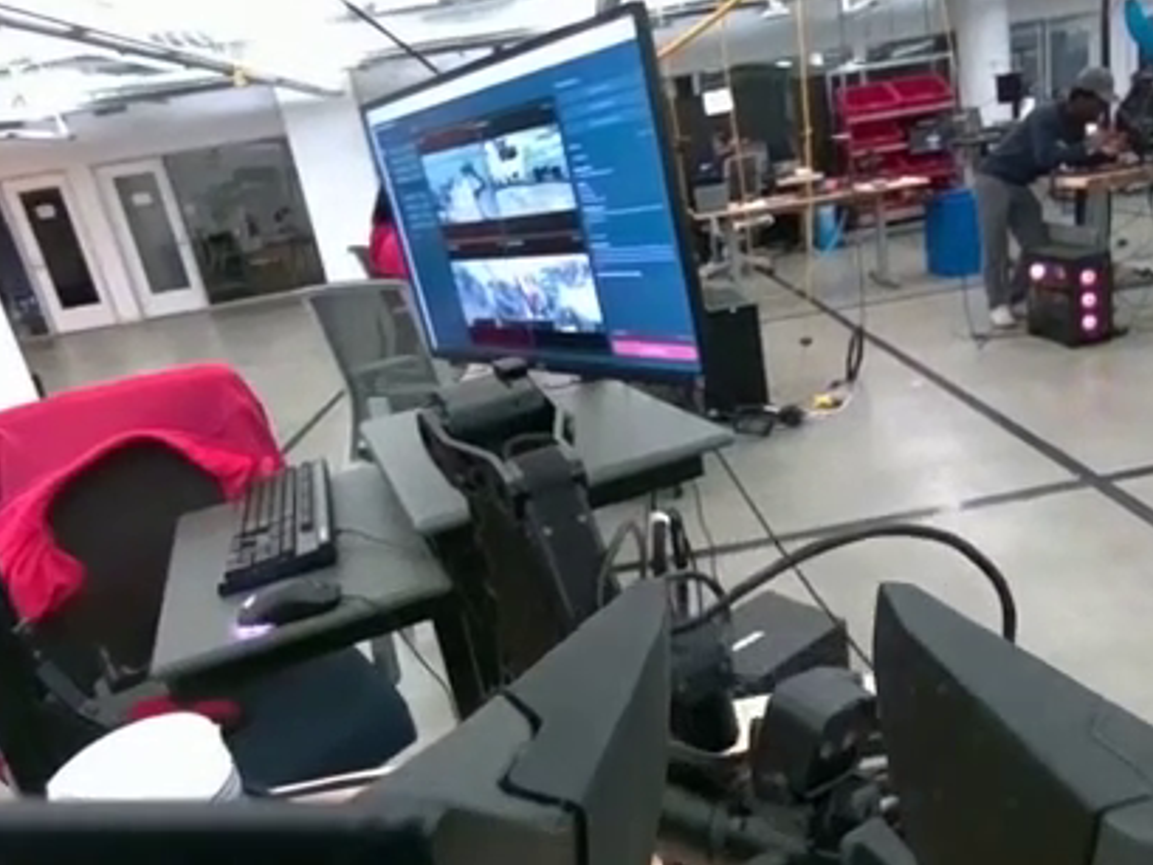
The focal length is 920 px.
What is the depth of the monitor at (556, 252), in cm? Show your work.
Real size ≈ 40.9 cm
Opposite edges: (501, 55), (591, 373)
Size in pixels = √((591 - 501)² + (373 - 55)²) = 330 px
Depth = focal length × real size / size in pixels = 920 × 40.9 / 330 = 114.0 cm
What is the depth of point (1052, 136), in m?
4.93
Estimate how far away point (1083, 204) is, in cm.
506.4
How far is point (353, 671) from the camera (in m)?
1.63
